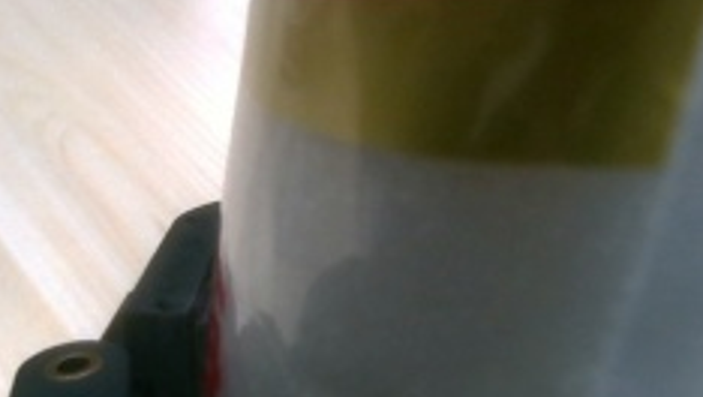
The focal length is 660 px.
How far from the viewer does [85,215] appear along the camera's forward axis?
0.270m

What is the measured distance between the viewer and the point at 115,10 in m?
0.439

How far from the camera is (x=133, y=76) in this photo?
38.2cm

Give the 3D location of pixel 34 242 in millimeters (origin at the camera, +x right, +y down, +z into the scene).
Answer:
(-122, 17, 244)

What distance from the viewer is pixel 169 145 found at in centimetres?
34.6

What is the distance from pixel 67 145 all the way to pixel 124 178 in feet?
0.101

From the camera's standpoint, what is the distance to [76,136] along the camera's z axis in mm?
309

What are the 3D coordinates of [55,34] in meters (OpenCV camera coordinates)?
(-0.174, -0.096, 0.374)

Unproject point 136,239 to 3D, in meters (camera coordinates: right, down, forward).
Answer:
(-0.092, 0.017, 0.275)

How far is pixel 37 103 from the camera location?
31.2cm

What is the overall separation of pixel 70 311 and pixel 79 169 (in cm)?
8.5

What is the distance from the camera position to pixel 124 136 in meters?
0.330

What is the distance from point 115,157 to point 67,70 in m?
0.075

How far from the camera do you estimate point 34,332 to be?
21.3cm

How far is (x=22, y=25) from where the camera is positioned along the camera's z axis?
0.362 meters
